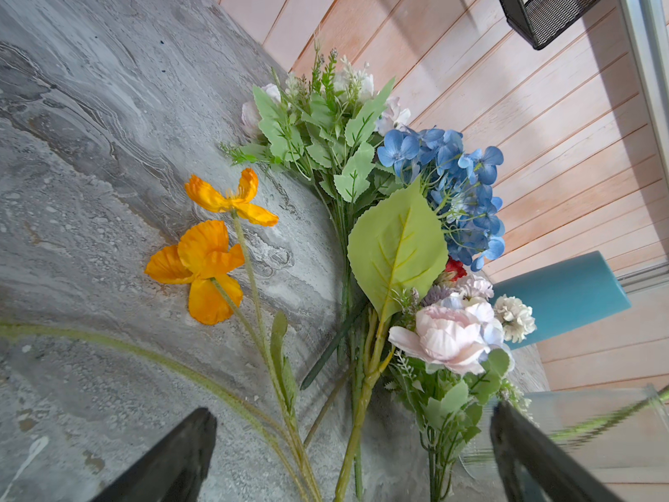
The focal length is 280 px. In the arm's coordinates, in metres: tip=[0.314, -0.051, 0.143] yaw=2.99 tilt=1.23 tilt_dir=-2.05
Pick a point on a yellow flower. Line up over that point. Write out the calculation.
Yellow flower: at (205, 256)
Going straight down, the gripper lands at: (202, 452)
Gap right in the image ~ -0.040 m
Gap up in the image ~ 0.101 m
Image right, in the arm's axes = (cos(yaw), sin(yaw)) = (cos(2.99), sin(2.99)) = (-0.989, 0.151)
Image up, in the arm's axes = (-sin(yaw), cos(yaw)) = (-0.151, -0.989)
Move = gap right * image right + gap up * image up = -0.040 * (-0.989, 0.151) + 0.101 * (-0.151, -0.989) = (0.024, -0.106) m
New position = tip + move = (0.314, -0.051) + (0.024, -0.106) = (0.338, -0.157) m
Length of the move = sqrt(0.024**2 + (-0.106)**2) = 0.109 m
Lined up already (within 0.02 m)? 0.109 >= 0.02, so no
